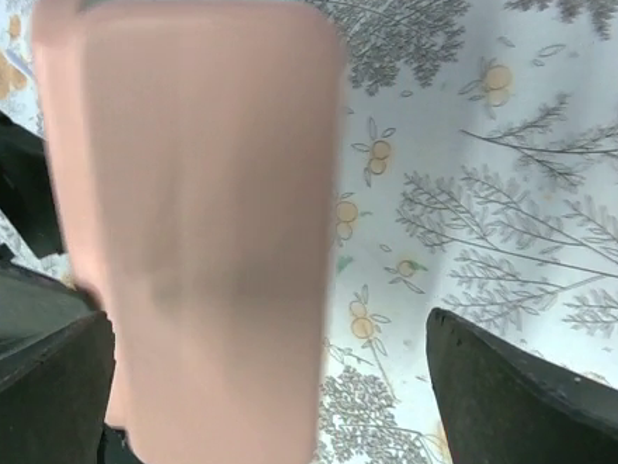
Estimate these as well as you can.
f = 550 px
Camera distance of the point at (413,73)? 25.6 centimetres
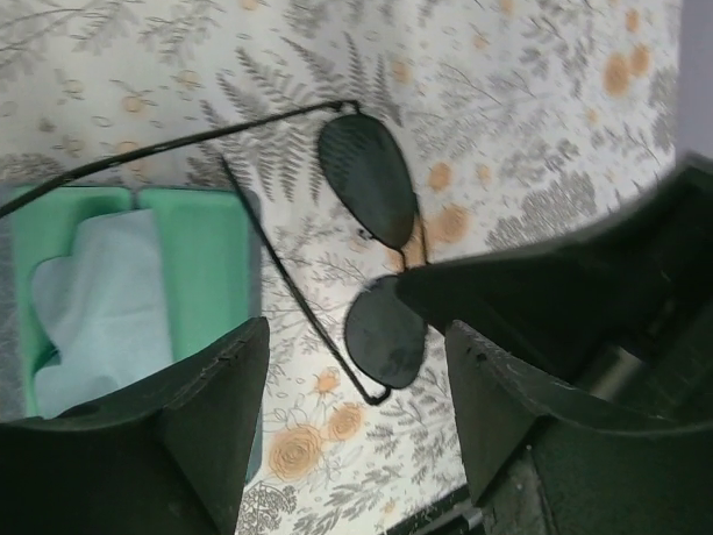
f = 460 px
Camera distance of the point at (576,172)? 42.3 centimetres
